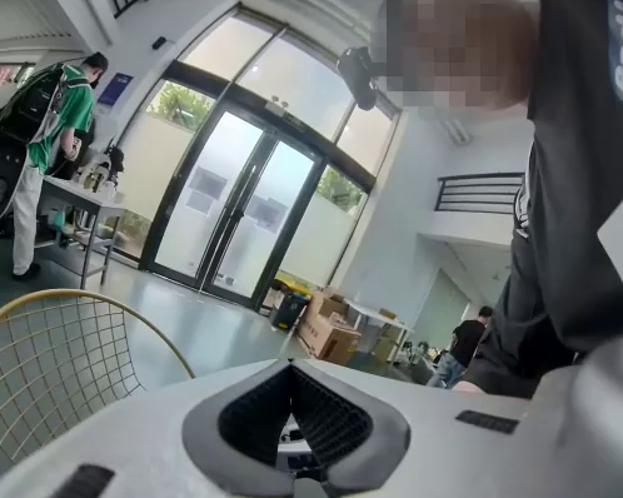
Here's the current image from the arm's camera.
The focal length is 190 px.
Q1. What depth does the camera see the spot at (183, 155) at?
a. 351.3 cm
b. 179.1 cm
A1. b.

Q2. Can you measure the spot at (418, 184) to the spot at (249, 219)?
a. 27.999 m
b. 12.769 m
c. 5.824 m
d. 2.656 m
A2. d.

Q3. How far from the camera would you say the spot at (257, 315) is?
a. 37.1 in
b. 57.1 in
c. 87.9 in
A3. c.

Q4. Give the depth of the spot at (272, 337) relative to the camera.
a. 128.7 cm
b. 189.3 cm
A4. b.

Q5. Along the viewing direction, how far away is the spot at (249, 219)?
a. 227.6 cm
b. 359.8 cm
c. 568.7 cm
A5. a.

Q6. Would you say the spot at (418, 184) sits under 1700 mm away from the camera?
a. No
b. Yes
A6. a.

